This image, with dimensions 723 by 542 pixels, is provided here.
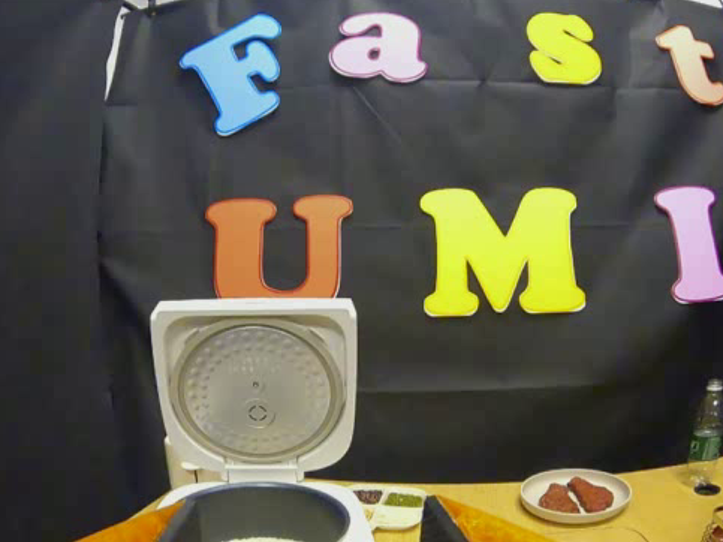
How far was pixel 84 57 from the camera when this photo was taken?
0.882 metres

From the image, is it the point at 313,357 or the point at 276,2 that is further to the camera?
the point at 276,2

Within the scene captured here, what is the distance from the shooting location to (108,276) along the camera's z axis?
943mm

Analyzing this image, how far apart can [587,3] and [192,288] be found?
1256mm

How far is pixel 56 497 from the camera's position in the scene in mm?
723

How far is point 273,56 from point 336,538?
1.081 meters

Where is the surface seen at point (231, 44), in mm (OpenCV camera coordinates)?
(-303, -631, 1012)

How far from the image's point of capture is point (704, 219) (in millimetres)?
835

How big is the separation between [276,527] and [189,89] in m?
1.062

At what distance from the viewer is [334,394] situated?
0.517 meters

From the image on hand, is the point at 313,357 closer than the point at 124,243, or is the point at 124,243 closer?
the point at 313,357

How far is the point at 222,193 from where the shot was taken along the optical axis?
0.990 meters

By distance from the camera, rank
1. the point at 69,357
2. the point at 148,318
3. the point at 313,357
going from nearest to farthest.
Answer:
the point at 313,357
the point at 69,357
the point at 148,318

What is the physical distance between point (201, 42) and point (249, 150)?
1.286ft

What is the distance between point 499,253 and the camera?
3.054 ft

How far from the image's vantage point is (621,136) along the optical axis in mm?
904

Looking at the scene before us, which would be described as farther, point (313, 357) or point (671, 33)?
point (671, 33)

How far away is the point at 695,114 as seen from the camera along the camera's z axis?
2.819ft

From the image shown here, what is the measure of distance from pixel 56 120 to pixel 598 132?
1.168 m

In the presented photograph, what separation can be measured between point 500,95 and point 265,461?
3.036ft

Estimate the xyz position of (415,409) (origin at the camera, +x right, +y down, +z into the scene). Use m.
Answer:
(0.109, 0.307, 0.899)

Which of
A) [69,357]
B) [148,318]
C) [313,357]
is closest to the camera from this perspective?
[313,357]

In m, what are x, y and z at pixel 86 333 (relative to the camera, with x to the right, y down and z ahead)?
(-0.575, 0.142, 0.876)
